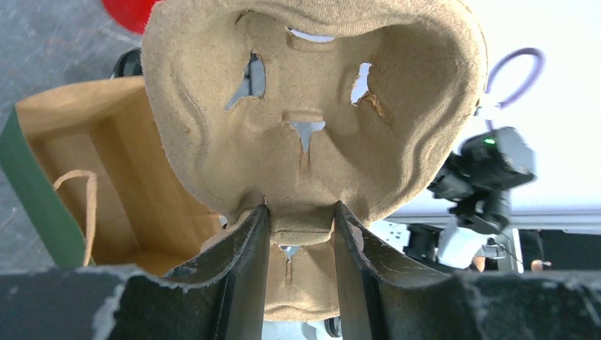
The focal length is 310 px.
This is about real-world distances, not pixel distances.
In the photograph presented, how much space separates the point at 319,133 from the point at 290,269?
70 mm

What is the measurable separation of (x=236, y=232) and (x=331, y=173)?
0.062 meters

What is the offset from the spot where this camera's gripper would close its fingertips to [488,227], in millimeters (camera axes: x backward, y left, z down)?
(-256, -246, 57)

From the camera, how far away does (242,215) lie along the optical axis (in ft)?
0.456

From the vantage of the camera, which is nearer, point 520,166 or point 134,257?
point 520,166

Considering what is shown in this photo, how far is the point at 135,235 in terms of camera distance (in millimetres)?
508

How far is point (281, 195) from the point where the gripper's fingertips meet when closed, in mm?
13

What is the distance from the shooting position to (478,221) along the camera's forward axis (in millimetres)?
402

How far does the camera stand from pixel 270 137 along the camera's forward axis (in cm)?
14.8

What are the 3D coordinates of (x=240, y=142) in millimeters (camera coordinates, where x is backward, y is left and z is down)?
(-140, 30, -13)

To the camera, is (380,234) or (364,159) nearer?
(364,159)

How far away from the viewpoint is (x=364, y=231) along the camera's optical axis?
0.337 ft

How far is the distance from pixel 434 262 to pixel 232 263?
606 mm

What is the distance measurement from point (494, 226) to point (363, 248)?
392 mm

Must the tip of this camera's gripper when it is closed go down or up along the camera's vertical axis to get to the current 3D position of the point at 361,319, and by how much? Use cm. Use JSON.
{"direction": "down", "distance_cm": 1.7}

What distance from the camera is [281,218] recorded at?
143 millimetres

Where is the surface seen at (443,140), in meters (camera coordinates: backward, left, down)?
(-0.115, -0.052, -0.011)

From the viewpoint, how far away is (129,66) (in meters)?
0.417

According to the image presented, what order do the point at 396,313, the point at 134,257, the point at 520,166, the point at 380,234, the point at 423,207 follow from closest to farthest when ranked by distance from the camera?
the point at 396,313 < the point at 520,166 < the point at 134,257 < the point at 380,234 < the point at 423,207

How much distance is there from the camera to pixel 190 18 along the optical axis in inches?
3.33

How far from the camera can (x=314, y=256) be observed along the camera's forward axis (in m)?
0.157

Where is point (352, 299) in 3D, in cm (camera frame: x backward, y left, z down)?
(-8.5, -1.3, 3.6)

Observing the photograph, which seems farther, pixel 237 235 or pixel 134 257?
pixel 134 257

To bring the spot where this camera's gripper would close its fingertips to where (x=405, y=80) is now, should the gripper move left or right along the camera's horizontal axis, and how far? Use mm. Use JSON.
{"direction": "right", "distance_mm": 40}

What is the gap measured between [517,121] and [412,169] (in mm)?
768

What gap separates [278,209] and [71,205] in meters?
0.451

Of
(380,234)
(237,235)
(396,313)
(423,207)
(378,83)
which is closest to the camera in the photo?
(396,313)
